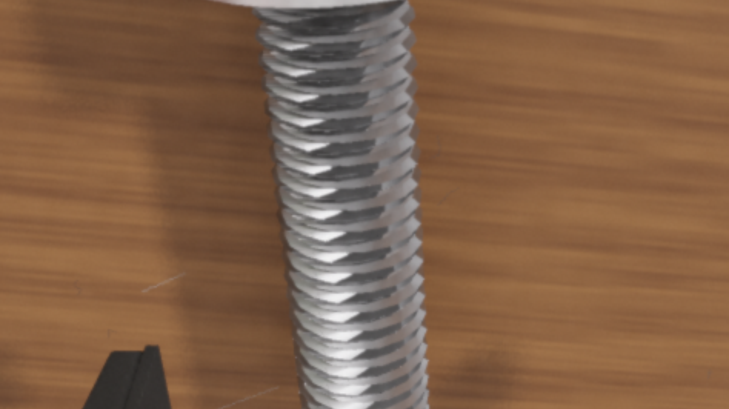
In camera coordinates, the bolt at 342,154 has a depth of 11.9 cm.
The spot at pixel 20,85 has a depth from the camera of 14.3 cm.
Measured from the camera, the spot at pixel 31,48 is 14.0 cm away.
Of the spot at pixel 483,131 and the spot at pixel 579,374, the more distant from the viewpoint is the spot at pixel 579,374.
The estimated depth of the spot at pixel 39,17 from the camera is 13.8 cm.
